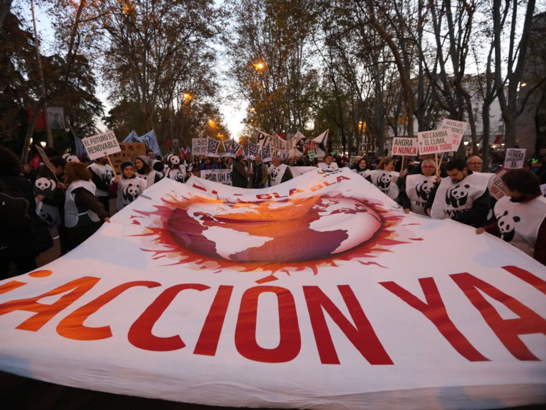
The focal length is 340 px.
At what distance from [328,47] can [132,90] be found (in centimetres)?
1403

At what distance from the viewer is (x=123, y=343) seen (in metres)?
2.16

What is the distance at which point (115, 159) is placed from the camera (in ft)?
43.5

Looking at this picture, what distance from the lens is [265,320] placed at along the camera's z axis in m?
2.47

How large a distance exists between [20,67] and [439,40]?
54.8 feet

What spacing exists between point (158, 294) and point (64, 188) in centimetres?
336

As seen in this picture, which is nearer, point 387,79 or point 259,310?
point 259,310

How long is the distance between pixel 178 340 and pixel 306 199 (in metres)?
4.20

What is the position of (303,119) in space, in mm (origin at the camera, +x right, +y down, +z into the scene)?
(2960, -8246, 33137)

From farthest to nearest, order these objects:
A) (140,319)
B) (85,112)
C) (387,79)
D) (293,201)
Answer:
(85,112), (387,79), (293,201), (140,319)

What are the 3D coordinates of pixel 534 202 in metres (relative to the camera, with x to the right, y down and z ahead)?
(2.47, -0.03, 3.30)

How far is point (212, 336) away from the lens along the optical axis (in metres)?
2.29

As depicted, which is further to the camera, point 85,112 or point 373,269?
point 85,112

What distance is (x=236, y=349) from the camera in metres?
2.16

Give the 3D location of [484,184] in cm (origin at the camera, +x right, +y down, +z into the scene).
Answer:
(269, -26, 443)

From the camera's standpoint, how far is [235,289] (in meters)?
2.92

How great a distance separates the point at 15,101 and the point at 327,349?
22.3 metres

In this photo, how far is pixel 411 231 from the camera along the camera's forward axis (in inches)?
155

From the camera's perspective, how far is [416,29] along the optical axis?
1228 centimetres

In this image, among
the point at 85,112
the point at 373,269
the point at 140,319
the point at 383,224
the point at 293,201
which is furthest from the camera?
the point at 85,112

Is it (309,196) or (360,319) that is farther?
(309,196)

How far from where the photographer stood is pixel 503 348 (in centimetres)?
213

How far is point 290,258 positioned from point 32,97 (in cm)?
1914
